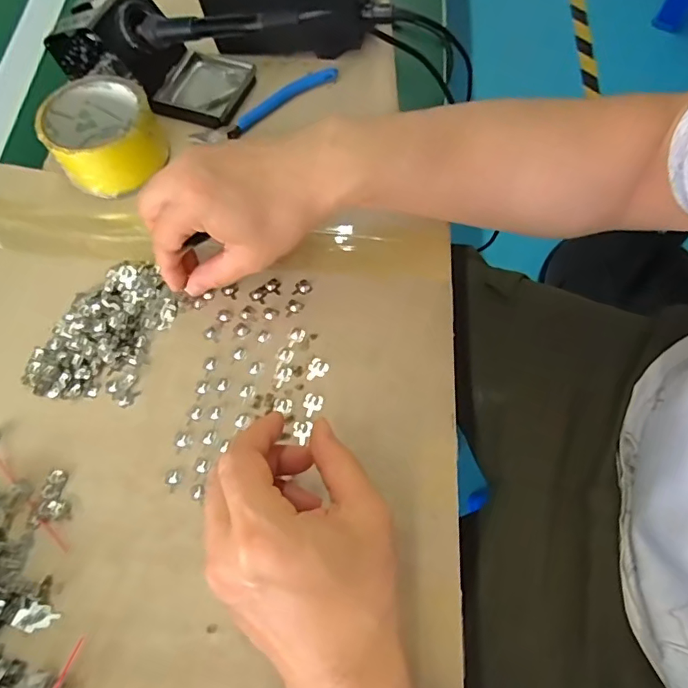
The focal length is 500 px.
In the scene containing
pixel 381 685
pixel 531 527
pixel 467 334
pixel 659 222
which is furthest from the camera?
pixel 467 334

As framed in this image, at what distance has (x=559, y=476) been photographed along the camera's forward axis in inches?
16.85

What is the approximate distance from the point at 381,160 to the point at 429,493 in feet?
0.692

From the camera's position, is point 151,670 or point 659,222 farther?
point 659,222

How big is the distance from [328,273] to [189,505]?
7.56 inches

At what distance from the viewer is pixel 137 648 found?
29.2cm

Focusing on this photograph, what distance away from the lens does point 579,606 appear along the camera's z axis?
388 mm

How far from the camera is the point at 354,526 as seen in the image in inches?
9.08

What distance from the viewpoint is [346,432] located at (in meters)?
0.330

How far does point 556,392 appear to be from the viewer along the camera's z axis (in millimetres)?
468

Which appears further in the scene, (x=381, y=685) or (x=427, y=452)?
(x=427, y=452)

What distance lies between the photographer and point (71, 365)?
1.217 ft

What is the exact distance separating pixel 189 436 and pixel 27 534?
115 millimetres

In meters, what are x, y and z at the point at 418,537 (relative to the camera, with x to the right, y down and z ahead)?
(0.046, 0.118, 0.299)

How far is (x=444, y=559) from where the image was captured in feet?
0.967

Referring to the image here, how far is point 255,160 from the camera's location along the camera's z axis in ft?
1.025

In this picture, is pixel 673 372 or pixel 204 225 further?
pixel 673 372

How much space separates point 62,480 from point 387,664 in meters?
0.244

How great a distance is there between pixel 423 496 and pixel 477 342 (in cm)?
24.3

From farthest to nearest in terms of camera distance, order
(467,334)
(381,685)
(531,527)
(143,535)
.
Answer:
(467,334) → (531,527) → (143,535) → (381,685)

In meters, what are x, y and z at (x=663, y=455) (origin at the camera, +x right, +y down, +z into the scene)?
(0.217, 0.076, 0.327)

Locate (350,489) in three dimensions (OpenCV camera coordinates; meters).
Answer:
(0.004, 0.074, 0.253)

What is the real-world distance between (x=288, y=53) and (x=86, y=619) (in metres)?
0.490
